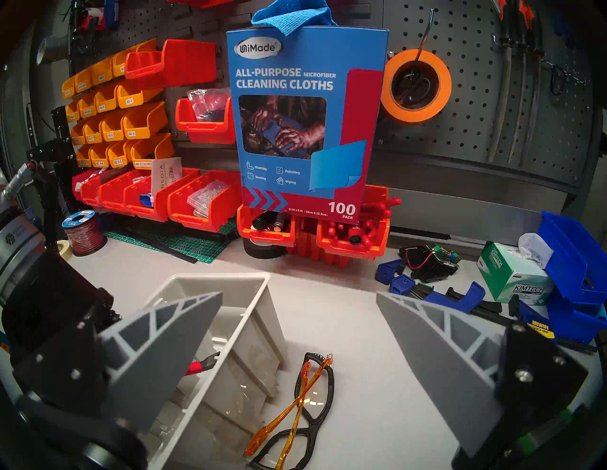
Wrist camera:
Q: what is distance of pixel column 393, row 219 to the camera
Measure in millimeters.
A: 472 mm
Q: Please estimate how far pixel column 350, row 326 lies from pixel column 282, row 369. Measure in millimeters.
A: 124 mm
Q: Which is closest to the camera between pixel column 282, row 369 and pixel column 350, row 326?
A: pixel column 282, row 369
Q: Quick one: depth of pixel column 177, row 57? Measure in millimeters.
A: 332 mm
